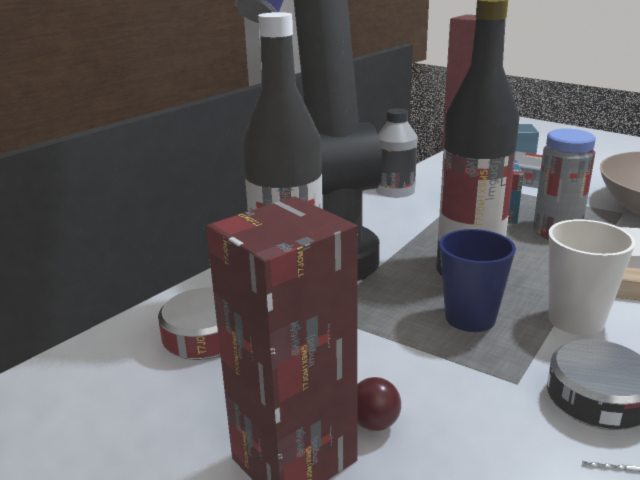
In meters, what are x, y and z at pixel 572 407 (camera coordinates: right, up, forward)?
(0.207, -0.137, 0.533)

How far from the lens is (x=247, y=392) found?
44.8 cm

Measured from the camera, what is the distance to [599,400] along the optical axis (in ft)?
1.691

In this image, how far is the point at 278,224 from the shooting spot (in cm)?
41.8

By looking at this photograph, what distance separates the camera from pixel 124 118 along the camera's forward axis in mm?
3957

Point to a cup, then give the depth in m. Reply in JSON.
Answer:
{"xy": [585, 273], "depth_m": 0.607}

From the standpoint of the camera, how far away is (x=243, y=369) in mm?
442

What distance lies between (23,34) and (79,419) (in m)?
3.365

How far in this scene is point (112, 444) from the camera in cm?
52.8

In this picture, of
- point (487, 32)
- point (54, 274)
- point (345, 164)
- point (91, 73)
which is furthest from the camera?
point (91, 73)

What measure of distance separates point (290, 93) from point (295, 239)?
24.3cm

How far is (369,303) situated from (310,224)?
0.308 meters

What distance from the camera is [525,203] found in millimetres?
940

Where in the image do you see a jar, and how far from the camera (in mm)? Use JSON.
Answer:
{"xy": [564, 178], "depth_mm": 787}

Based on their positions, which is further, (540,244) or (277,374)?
(540,244)

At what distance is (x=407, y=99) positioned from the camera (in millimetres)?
1499

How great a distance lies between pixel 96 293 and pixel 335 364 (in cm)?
64.0

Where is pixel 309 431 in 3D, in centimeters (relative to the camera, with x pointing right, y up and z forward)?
(-0.7, -13.3, 45.4)

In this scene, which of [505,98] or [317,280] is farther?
[505,98]
